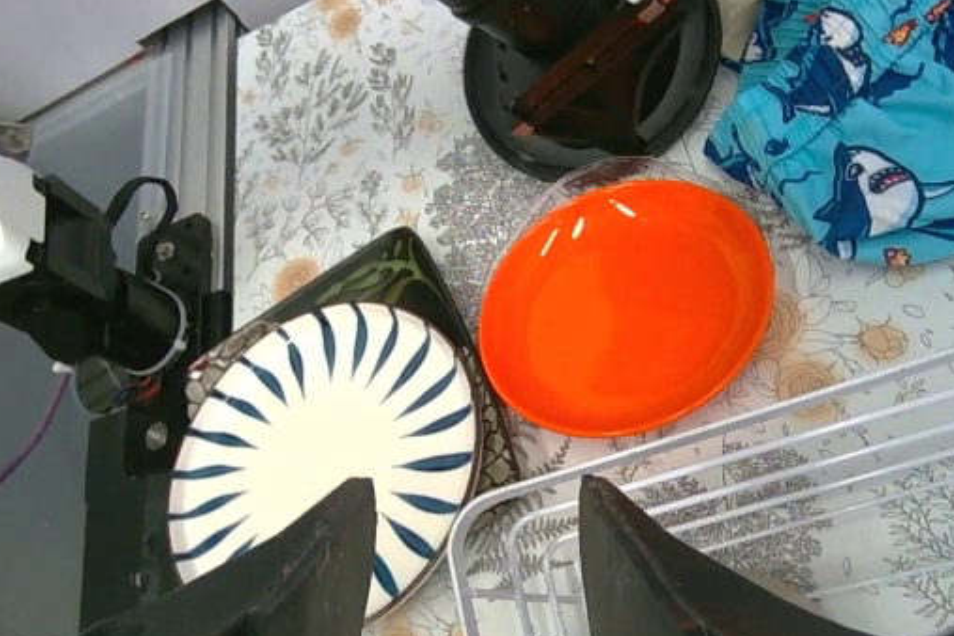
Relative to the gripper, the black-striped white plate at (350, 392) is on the left.
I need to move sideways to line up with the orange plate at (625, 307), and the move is eight centimetres right.
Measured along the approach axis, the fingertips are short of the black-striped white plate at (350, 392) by twenty centimetres.
